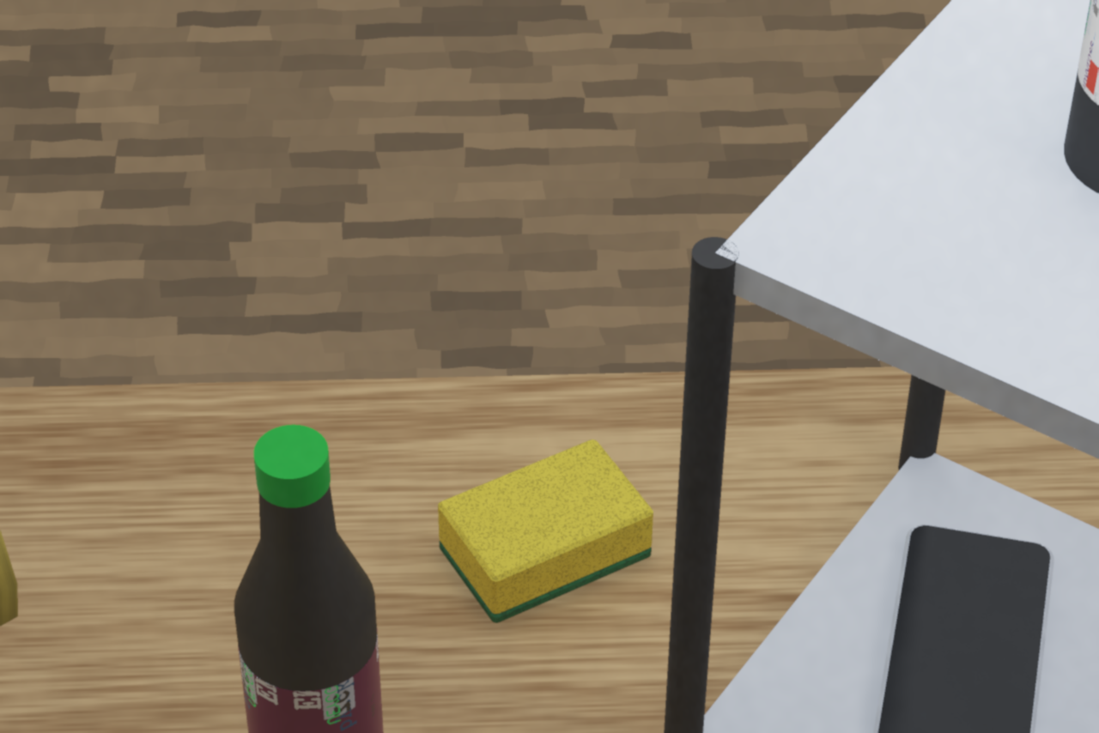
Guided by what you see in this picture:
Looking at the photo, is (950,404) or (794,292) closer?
(794,292)

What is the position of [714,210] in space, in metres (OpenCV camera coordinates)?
(0.180, -0.169, 2.927)

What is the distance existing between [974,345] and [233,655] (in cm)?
46.0

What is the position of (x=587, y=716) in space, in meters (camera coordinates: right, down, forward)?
(0.018, 0.166, 1.274)

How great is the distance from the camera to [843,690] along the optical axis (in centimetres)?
126.5

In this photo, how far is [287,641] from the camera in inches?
44.07

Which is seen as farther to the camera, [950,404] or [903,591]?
[950,404]

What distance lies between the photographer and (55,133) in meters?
3.01

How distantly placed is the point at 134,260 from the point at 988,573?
1705 millimetres

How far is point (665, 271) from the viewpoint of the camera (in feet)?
9.38

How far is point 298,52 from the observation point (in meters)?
3.12

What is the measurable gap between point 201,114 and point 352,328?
39.4 centimetres

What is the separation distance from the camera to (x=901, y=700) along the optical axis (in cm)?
125.0

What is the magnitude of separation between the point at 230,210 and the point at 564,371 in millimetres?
436

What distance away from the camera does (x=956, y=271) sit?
3.347 feet

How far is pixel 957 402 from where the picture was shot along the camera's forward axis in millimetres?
1423
